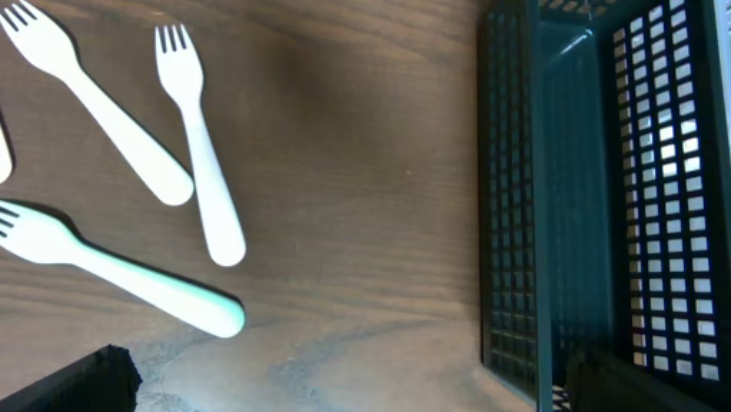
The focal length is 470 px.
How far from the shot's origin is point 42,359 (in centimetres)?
24.5

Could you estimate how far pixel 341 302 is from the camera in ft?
0.955

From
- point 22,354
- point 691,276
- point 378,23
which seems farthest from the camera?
point 378,23

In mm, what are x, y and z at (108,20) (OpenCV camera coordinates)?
(-161, -116, 284)

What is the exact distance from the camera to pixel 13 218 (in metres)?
0.249

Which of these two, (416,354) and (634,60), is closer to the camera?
(416,354)

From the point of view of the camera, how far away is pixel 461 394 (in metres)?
0.300

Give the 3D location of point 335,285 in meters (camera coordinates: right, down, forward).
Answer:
(-0.019, 0.050, 0.292)

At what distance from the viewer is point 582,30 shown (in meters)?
0.364

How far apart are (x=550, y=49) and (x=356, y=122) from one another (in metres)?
0.165

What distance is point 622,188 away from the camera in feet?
1.099

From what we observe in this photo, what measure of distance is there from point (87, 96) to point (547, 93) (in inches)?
12.31

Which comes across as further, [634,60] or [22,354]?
[634,60]

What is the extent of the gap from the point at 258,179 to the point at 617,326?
265mm

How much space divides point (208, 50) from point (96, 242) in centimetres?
13.7

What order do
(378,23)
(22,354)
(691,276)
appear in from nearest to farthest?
(22,354), (691,276), (378,23)

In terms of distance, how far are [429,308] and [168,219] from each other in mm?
173

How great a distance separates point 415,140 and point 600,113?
149mm

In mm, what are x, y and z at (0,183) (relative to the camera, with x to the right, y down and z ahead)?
(-207, -13, 253)

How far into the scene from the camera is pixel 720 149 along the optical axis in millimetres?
274

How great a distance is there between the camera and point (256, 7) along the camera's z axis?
309 millimetres

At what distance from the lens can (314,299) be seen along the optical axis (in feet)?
0.942
